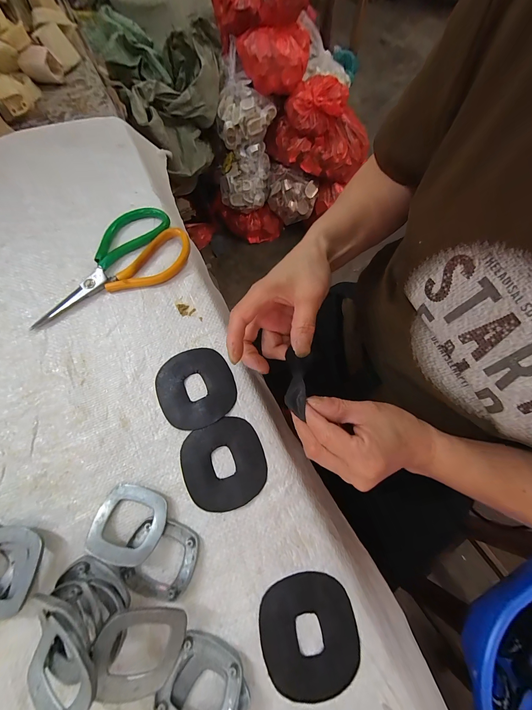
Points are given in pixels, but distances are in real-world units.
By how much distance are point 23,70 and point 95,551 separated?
62.7 cm

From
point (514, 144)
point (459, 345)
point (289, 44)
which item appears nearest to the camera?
point (514, 144)

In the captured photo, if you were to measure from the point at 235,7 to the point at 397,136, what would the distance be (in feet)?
3.24

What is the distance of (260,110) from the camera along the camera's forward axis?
36.79 inches

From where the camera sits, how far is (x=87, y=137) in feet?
1.29

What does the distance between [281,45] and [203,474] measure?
3.926ft

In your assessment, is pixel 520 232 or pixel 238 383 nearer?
pixel 520 232

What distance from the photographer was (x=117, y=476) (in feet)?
0.87

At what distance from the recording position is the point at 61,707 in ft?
0.61

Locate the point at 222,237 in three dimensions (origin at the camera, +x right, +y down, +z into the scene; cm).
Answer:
(-18.3, -49.3, 121.0)

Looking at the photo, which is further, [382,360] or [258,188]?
[258,188]

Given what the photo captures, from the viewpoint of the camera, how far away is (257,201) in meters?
1.11

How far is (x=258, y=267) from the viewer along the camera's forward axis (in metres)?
1.20

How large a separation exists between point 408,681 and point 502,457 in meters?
0.20

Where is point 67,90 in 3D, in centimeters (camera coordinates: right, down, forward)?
(-29.6, -39.2, 43.4)

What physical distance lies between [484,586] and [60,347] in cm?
110.1

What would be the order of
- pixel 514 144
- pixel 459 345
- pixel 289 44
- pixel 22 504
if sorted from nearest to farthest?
pixel 514 144 < pixel 459 345 < pixel 22 504 < pixel 289 44

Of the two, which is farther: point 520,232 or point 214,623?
point 214,623

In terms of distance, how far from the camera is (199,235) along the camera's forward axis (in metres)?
1.16

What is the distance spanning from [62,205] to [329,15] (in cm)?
184.5

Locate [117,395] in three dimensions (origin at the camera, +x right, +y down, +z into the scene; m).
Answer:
(-0.152, 0.043, 0.290)

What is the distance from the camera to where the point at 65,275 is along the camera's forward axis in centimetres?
33.5

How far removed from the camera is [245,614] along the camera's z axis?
0.23 m
